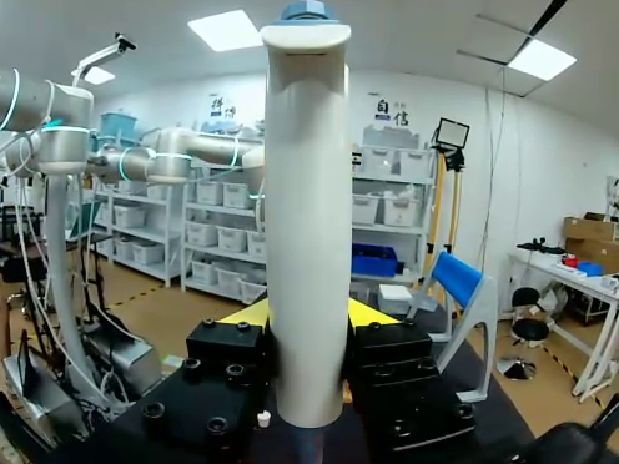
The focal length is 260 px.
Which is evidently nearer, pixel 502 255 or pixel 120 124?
pixel 502 255

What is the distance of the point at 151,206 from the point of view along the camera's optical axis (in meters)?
3.179

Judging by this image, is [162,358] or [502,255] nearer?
[162,358]

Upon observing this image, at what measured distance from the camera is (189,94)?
294.1cm

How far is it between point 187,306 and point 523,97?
14.705ft

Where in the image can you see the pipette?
(306, 226)

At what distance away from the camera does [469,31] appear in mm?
1392

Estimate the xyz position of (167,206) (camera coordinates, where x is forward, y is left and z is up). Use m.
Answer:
(2.492, 1.497, 0.239)

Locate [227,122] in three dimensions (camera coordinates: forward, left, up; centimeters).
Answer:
(286.6, 99.2, 129.4)

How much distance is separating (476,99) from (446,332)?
2.838m

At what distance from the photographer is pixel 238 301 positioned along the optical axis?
2608mm

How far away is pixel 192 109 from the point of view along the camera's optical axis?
294.6cm

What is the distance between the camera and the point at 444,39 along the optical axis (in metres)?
1.611

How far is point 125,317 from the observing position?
1772mm

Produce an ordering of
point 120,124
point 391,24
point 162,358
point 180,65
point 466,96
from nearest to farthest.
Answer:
point 162,358, point 391,24, point 466,96, point 180,65, point 120,124

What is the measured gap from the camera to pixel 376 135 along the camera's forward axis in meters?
2.545

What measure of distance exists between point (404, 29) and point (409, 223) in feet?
5.526

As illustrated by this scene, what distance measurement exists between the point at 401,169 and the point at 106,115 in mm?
3780
